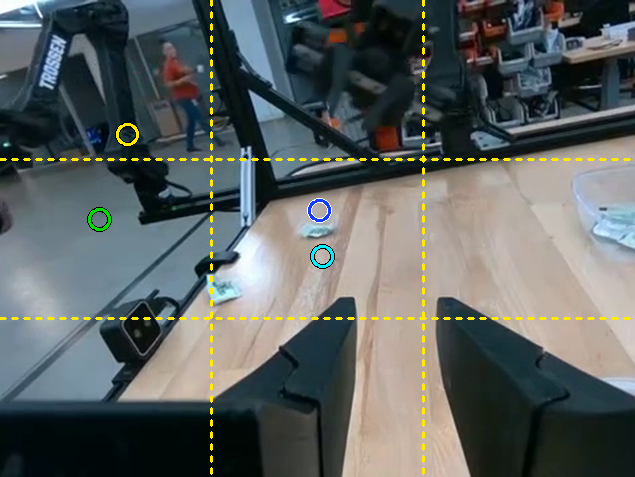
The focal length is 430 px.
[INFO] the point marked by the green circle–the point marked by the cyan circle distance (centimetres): 413
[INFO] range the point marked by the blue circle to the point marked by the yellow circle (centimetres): 38
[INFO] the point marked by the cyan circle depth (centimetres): 55
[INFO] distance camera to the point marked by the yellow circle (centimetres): 79
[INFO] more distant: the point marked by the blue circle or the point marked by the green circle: point marked by the green circle
